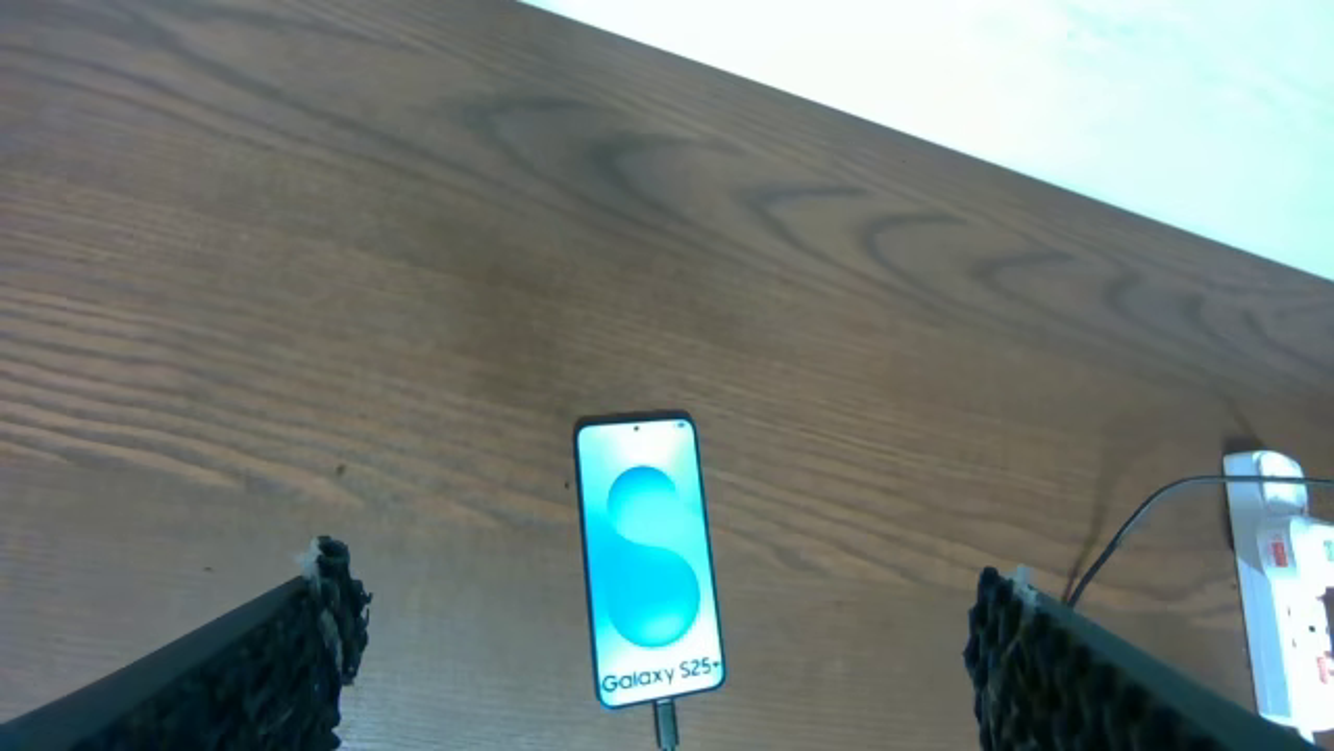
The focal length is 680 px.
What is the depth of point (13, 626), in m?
0.305
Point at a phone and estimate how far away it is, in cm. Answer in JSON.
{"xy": [655, 624], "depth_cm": 38.3}
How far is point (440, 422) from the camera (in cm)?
38.3
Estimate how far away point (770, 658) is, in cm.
40.7
